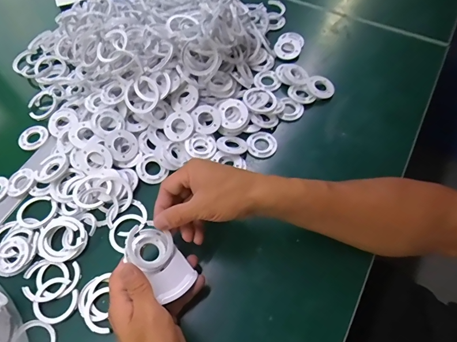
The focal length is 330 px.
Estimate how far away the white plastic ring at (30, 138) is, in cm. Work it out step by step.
Edges: (18, 138), (48, 138)
Actual span ≈ 4.5 cm
Apparent span = 48 - 18 = 30 px
Distance = focal length · actual span / apparent span = 330 · 4.5 / 30 = 49.5 cm
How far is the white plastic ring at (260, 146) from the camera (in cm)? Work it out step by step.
Edges: (247, 144), (277, 144)
Actual span ≈ 4.4 cm
Apparent span = 277 - 247 = 30 px
Distance = focal length · actual span / apparent span = 330 · 4.4 / 30 = 48.4 cm
